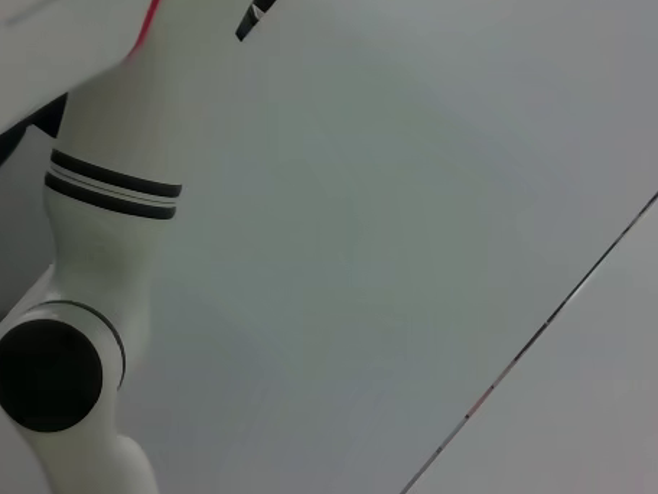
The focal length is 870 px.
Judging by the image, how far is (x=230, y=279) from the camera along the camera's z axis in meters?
0.83

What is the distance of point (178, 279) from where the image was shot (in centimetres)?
83.6

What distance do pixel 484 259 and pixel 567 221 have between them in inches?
3.23

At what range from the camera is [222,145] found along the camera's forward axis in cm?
84.3

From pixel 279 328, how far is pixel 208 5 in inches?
17.29

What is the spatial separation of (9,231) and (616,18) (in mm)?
3145

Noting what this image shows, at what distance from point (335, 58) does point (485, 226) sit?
0.710 ft

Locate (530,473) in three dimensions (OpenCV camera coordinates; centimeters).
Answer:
(17.8, 20.0, 77.5)

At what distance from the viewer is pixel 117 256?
1.575 feet

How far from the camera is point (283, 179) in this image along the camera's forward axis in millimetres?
834

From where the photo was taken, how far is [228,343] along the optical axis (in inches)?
32.43

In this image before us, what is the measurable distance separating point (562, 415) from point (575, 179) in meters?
0.21

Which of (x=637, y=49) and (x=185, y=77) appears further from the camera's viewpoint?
(x=637, y=49)

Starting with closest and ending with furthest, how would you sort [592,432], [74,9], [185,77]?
[74,9] < [185,77] < [592,432]

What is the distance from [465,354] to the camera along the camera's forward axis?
792 mm

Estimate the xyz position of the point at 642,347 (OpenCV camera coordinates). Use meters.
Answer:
(0.275, 0.088, 0.775)

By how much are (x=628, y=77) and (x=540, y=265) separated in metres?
0.19

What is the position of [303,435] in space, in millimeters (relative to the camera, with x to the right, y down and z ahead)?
(-23, 175, 806)

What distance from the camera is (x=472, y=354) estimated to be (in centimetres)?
79.1

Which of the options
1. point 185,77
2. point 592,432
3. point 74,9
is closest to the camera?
point 74,9

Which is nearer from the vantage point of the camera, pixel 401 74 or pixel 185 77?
pixel 185 77

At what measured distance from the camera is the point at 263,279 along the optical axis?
2.709ft

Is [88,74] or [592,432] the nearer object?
[88,74]
